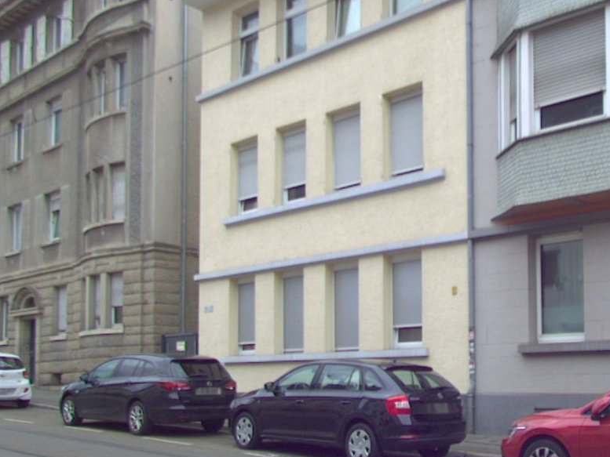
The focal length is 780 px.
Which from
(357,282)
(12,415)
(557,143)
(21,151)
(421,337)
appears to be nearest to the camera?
(557,143)

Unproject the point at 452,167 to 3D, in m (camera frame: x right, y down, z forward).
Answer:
(2.79, -1.12, 14.64)

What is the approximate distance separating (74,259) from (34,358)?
14.9 feet

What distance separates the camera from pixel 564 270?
13302 mm

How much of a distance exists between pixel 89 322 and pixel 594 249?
55.1 feet

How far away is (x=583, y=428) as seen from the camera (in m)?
7.99

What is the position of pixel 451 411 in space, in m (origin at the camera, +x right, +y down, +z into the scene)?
(2.02, 2.44, 10.47)

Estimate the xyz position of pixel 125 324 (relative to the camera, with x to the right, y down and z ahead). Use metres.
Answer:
(-5.14, 2.74, 23.33)

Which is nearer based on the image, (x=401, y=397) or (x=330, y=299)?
(x=401, y=397)

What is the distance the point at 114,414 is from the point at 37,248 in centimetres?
1526

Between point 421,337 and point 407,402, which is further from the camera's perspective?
point 421,337

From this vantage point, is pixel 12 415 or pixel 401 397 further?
pixel 12 415

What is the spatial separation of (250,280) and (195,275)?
177 cm

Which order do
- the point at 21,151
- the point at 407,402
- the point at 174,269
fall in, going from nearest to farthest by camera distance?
the point at 407,402
the point at 174,269
the point at 21,151

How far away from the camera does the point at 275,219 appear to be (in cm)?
1833

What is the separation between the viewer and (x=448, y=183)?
14726mm

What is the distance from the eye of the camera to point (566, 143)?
1227 centimetres

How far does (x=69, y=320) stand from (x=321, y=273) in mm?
12410

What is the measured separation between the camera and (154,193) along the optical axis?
23485 mm

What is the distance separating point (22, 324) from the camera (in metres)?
29.2

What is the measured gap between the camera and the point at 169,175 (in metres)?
23.9

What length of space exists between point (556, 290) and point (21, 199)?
22193 millimetres

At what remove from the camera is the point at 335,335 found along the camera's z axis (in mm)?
16821
